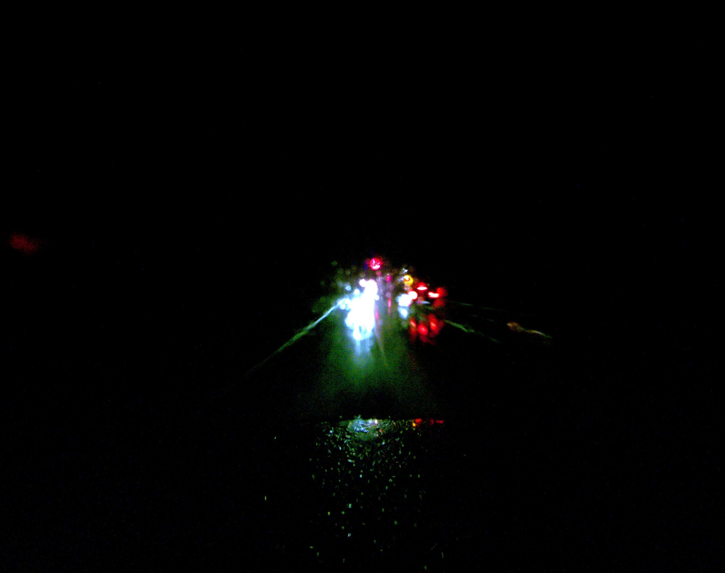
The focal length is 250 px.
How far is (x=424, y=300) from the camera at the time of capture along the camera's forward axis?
47.4ft

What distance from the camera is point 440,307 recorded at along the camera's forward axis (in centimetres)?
1431

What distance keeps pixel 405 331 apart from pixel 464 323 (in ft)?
10.1

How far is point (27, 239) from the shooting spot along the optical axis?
168 inches

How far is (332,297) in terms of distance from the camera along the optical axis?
31.4 meters

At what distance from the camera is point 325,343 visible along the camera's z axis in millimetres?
7329

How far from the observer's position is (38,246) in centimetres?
456

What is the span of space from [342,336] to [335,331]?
1085 millimetres

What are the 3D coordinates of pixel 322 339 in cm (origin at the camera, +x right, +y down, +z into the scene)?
(-127, 155, 787)

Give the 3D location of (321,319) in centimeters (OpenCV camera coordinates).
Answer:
(-202, 145, 1224)

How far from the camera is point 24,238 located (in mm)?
4525

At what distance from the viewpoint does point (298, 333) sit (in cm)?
857

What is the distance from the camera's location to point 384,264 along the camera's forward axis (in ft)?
228

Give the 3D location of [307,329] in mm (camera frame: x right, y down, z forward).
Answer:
(-2086, 1481, 9394)
